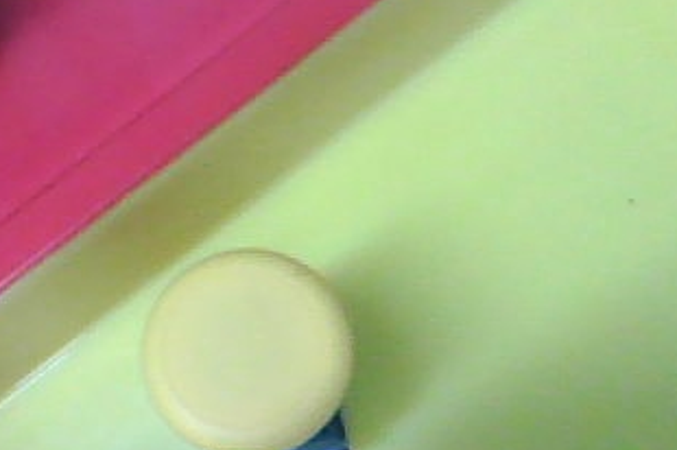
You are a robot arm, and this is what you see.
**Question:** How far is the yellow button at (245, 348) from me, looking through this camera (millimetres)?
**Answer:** Maybe 191 mm.

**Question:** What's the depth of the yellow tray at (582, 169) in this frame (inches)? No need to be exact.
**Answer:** Roughly 10 in from the viewpoint.

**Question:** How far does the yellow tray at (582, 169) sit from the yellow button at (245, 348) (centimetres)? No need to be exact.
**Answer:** Close to 12 cm.

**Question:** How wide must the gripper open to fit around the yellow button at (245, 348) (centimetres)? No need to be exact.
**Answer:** 4 cm wide.

